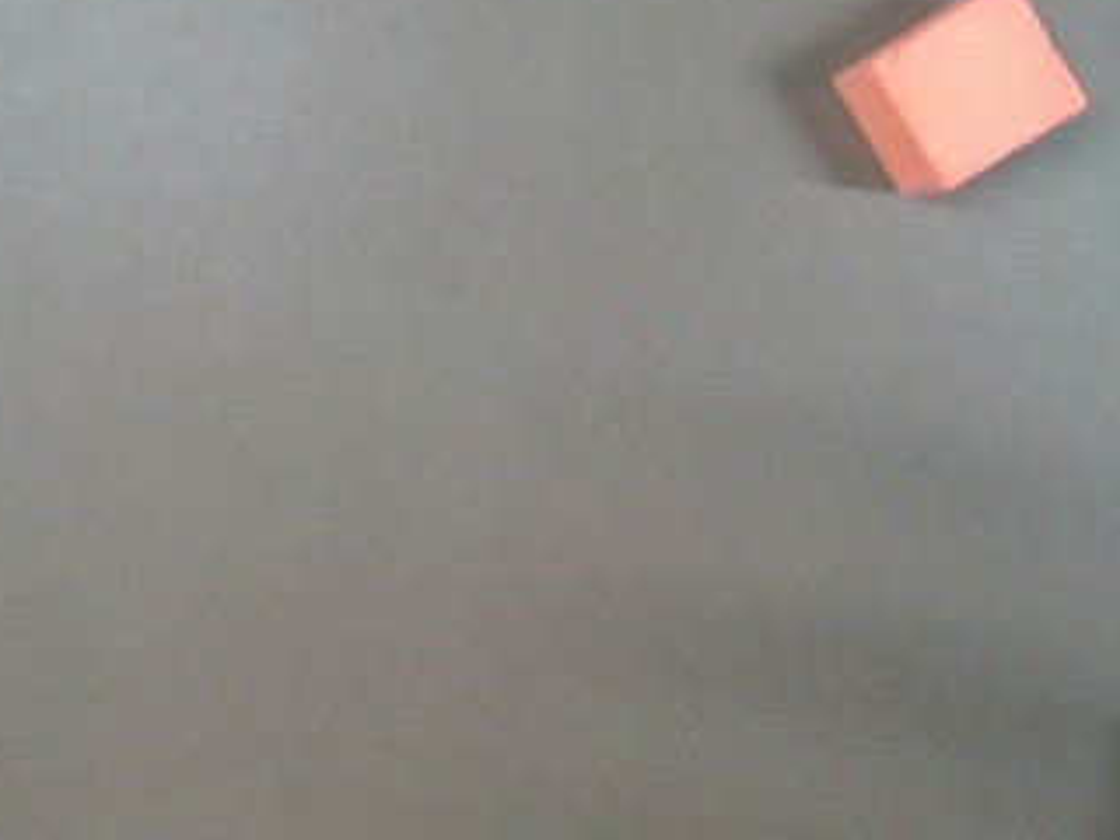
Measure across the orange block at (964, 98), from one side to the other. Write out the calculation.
Real size ≈ 6.1 cm
Edge pixels: (921, 26), (1000, 158)
Apparent size = √((1000 − 921)² + (158 − 26)²) = 154 px
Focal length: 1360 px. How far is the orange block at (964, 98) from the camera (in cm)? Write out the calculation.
Depth = focal length × real size ÷ apparent size = 1360 × 6.1 ÷ 154 = 53.9 cm
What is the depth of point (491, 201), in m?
0.61
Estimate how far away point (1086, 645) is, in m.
0.62
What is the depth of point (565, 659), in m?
0.63
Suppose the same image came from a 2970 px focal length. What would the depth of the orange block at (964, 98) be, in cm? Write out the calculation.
Depth = focal length × real size ÷ apparent size = 2970 × 6.1 ÷ 154 = 117.6 cm
